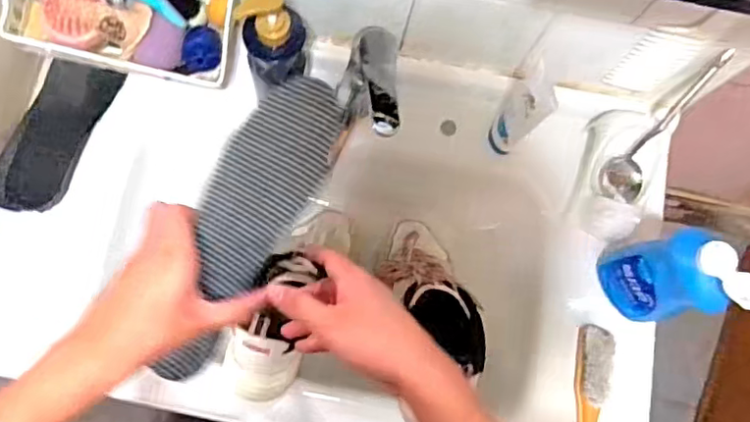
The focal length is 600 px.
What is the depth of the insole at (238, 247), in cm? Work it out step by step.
Edge pixels: (332, 87), (152, 369)
True size ~ 27.5 cm
Size in the image = sqrt((332 - 152)**2 + (369 - 87)**2) = 335 px
Depth = focal length * true size / size in the image = 600 * 27.5 / 335 = 49.3 cm
